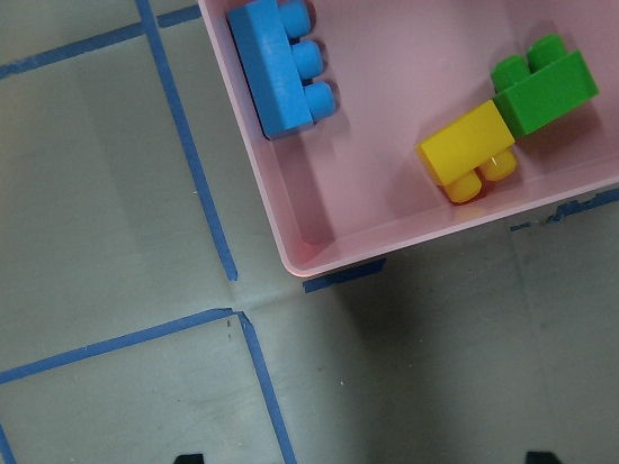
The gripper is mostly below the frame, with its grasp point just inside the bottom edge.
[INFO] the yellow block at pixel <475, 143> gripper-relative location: 99 millimeters to the right / 128 millimeters up / 256 millimeters forward.
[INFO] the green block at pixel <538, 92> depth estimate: 393 millimeters.
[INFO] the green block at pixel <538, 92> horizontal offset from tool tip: 145 millimeters to the right.
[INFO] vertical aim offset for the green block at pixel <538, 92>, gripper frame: 165 millimeters up.
